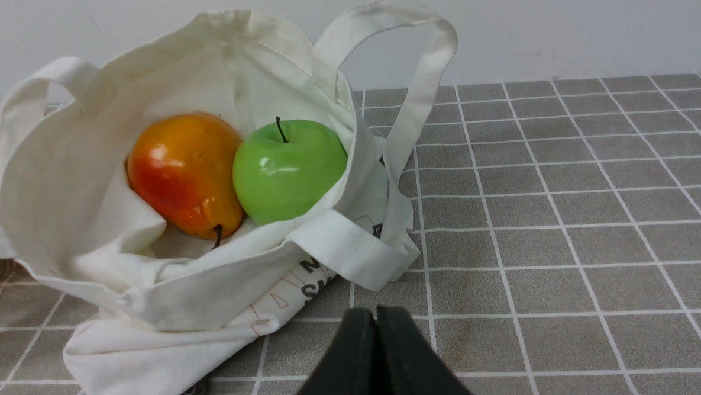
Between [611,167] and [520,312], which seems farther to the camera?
[611,167]

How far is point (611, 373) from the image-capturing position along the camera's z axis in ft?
0.31

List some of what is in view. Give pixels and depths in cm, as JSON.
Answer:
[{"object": "apple", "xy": [288, 168], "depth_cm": 32.5}, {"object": "bag", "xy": [145, 292], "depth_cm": 24.7}, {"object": "blushed fruit", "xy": [184, 172], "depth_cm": 34.3}]

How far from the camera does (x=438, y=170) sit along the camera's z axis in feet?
1.44

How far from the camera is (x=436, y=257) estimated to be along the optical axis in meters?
0.35

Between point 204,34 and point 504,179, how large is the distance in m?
0.25

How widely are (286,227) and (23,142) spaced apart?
0.536 ft

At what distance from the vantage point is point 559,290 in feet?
1.08

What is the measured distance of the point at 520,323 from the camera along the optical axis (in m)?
0.31

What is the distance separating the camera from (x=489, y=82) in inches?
22.16

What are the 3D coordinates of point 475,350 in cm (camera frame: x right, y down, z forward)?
(6.9, 8.4, 29.5)

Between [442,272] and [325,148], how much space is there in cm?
10.9

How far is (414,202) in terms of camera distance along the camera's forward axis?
1.326ft

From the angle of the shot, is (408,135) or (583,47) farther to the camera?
(583,47)

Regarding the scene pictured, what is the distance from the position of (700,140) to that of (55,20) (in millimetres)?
609

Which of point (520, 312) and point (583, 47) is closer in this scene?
point (520, 312)

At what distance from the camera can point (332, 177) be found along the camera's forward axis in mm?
334

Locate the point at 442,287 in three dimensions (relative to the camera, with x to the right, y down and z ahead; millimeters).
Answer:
(57, 56, 333)
